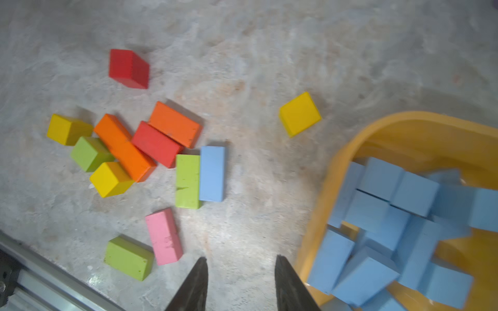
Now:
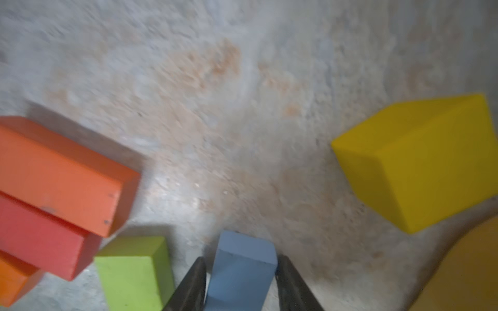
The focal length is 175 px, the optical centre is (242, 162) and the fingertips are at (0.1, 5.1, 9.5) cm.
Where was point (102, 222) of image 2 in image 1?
[188, 140]
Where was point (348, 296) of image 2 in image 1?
[291, 191]
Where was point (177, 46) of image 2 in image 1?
[223, 81]
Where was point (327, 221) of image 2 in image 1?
[278, 150]
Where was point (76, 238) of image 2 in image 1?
[177, 147]
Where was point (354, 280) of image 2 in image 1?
[293, 182]
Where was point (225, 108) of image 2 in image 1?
[238, 102]
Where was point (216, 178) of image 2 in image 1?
[233, 130]
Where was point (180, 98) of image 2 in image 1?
[222, 98]
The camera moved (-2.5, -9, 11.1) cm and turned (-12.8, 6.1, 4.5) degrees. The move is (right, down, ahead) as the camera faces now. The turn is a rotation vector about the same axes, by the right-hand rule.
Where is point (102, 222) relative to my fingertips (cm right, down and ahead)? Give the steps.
Same point in image 1: (188, 140)
Lens distortion: small
Corrected for the turn = (188, 140) rotated by (12.8, -6.1, -4.5) degrees = (160, 102)
Shift in y = 102 - 222 = -120 px
Pixels from centre = 102 - 162 = -60 px
Depth = (focal length × move down - pixels from centre × move ahead) / shift = (175 × (-9) - (-60) × 11.1) / (-120) = (-1575 - (-666)) / (-120) = -909 / (-120) = 7.6 cm
Right of the camera ≈ -6.1 cm
Down from the camera ≈ 2.4 cm
Offset = (right, down, depth) - fingertips = (-6.1, 2.4, 7.6) - (0.1, 5.1, 9.5) = (-6.2, -2.7, -1.9) cm
Is that point where the fingertips would close? no
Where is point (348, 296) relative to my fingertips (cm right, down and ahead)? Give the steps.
Same point in image 1: (291, 191)
Lens distortion: small
Corrected for the turn = (291, 191) rotated by (12.8, -6.1, -4.5) degrees = (272, 148)
Shift in y = 148 - 296 = -148 px
Pixels from centre = 148 - 162 = -14 px
Depth = (focal length × move down - pixels from centre × move ahead) / shift = (175 × (-9) - (-14) × 11.1) / (-148) = (-1575 - (-155.4)) / (-148) = -1419.6 / (-148) = 9.6 cm
Right of the camera ≈ 5.9 cm
Down from the camera ≈ 6.8 cm
Offset = (right, down, depth) - fingertips = (5.9, 6.8, 9.6) - (0.1, 5.1, 9.5) = (5.8, 1.7, 0.1) cm
Is that point where the fingertips would close? no
